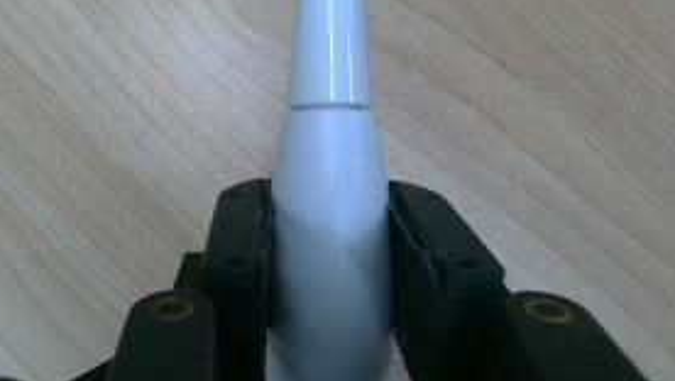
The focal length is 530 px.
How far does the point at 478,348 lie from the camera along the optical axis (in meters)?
0.079

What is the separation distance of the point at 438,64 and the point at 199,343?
98 mm

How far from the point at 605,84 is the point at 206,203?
103mm

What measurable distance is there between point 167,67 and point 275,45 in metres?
0.028

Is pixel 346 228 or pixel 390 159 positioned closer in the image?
pixel 346 228

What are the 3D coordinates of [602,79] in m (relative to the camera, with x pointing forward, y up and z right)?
(0.140, 0.028, 0.065)

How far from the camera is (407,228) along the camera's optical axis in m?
0.092

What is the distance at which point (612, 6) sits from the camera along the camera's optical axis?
0.142 metres

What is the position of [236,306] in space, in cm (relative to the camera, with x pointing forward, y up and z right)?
(7.5, -1.7, -1.5)

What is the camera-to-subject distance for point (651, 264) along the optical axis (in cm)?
13.7

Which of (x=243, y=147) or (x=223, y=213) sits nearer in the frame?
(x=223, y=213)

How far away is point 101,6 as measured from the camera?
12.9 centimetres

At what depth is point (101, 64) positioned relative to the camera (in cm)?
12.8

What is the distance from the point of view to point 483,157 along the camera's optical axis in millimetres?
135

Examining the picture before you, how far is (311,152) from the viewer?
0.091 meters

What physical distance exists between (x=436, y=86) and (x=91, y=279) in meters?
0.097

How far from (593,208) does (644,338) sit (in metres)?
0.033

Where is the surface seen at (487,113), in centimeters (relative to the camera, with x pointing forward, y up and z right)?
(13.6, 1.9, 3.7)

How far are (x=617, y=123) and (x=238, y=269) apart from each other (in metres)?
0.109

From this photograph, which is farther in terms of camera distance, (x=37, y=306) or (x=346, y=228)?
(x=37, y=306)

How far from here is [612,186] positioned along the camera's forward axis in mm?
137
